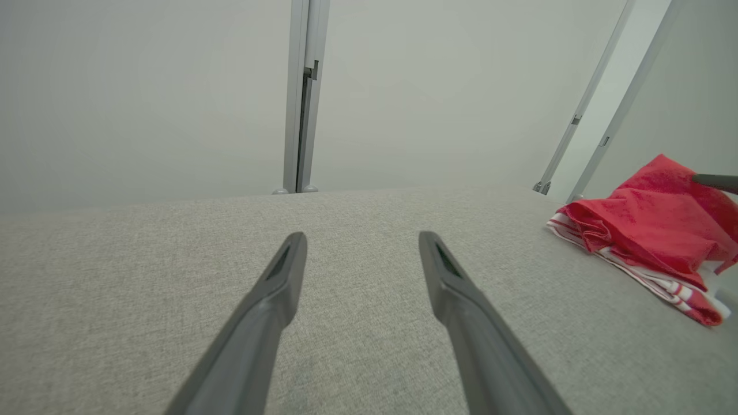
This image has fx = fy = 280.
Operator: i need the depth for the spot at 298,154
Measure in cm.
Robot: 63.6 centimeters.
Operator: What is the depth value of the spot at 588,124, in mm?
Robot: 948 millimeters.
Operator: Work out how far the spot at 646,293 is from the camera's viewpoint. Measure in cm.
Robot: 26.8 centimeters.
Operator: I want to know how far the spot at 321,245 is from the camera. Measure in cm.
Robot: 23.8 centimeters.
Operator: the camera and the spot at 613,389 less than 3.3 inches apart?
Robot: No.
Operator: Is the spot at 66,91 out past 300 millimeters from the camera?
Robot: Yes.
